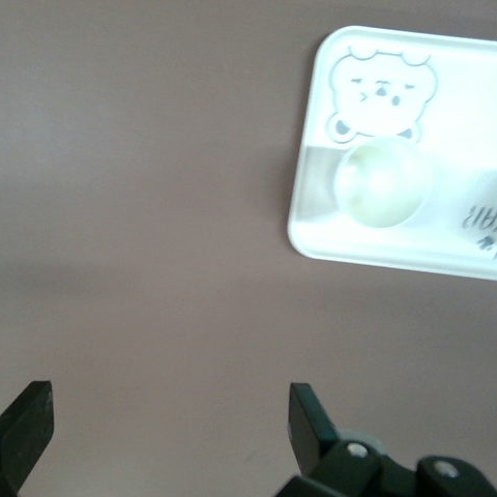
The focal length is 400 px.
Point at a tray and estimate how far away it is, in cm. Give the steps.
Position in the image: (483, 104)
Endpoints: (403, 268), (429, 34)
Apparent size = √((429 - 403)² + (268 - 34)²) = 235 px
Physical size ≈ 22.3 cm
Distance from the camera = focal length · physical size / apparent size = 400 · 22.3 / 235 = 38.0 cm
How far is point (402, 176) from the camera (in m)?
0.399
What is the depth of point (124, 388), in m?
0.465
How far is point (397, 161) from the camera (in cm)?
39.7
